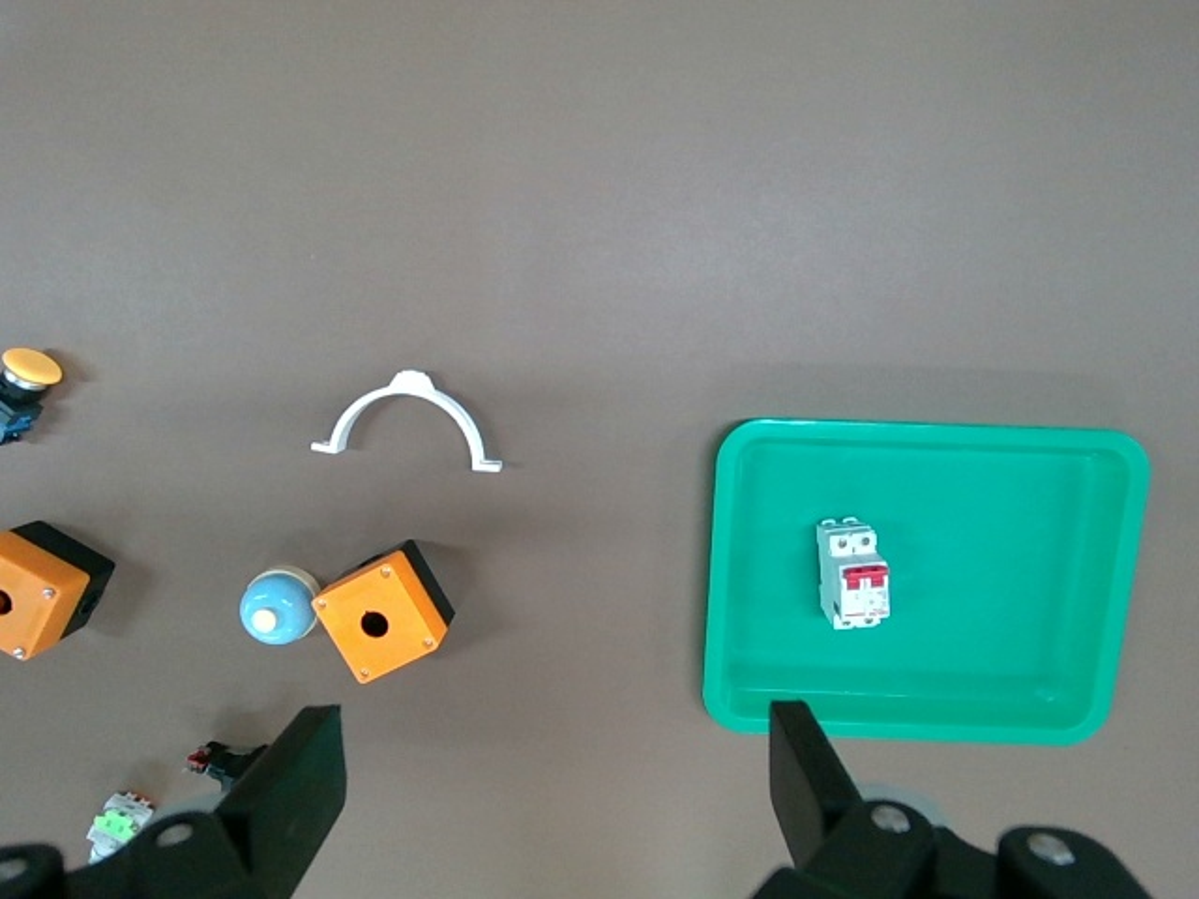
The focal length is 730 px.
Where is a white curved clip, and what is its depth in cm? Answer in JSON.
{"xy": [409, 383], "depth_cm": 56.4}
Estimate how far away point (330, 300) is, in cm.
56.8
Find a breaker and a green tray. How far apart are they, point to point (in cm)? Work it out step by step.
Breaker: pixel (855, 575), depth ≈ 53.3 cm
Green tray: pixel (1008, 525), depth ≈ 58.3 cm
Offset in the image plane ≈ 14.6 cm
Depth offset = 58.3 - 53.3 = 5.0 cm
Straight-line distance = sqrt(offset in the image plane^2 + depth offset^2) = sqrt(14.6^2 + 5.0^2) = 15.4 cm
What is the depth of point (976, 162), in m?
0.532
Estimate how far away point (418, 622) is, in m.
0.547
